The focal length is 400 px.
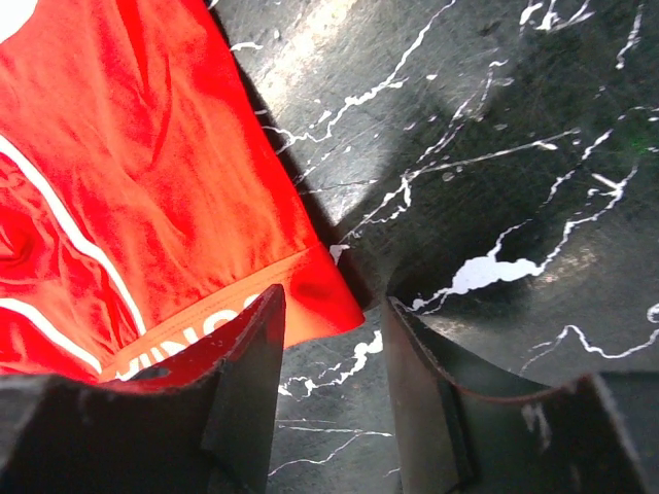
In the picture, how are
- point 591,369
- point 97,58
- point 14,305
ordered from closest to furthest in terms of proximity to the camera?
point 591,369 < point 97,58 < point 14,305

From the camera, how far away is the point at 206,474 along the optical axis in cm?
6.6

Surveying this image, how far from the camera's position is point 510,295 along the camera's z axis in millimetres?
132

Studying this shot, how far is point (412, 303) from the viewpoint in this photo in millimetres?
147

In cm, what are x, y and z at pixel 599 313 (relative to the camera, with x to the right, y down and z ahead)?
(8.2, 1.9, 12.3)

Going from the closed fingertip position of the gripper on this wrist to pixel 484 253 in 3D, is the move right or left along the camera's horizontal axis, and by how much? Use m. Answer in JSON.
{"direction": "right", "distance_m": 0.050}

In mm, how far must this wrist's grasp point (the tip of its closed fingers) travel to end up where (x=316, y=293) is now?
6

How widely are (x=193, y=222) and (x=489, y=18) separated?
4.93 inches

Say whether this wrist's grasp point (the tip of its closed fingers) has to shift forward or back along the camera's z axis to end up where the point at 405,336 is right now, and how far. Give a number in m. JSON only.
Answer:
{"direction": "back", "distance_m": 0.048}

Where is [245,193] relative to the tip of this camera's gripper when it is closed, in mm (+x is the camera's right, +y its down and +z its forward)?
(-31, -41, 1)

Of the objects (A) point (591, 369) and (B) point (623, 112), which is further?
(A) point (591, 369)

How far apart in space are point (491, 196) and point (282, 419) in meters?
0.151

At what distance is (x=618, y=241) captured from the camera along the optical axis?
0.370 ft

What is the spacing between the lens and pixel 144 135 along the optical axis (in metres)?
0.157

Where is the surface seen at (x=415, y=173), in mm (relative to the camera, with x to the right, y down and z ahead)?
(26, -25, 128)

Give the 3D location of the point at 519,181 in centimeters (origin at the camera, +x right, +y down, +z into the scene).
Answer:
(5.4, -2.0, 11.7)

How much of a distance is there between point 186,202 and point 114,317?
0.084 meters

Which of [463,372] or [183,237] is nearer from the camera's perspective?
[463,372]

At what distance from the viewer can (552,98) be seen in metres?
0.106

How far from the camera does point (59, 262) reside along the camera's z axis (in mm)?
204

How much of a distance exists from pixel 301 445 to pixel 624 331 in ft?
0.509

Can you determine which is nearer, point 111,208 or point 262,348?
point 262,348

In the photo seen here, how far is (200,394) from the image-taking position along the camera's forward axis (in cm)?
6.2

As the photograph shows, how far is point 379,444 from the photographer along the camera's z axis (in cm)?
18.3

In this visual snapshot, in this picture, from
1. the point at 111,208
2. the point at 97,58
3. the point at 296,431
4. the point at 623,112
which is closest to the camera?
the point at 623,112
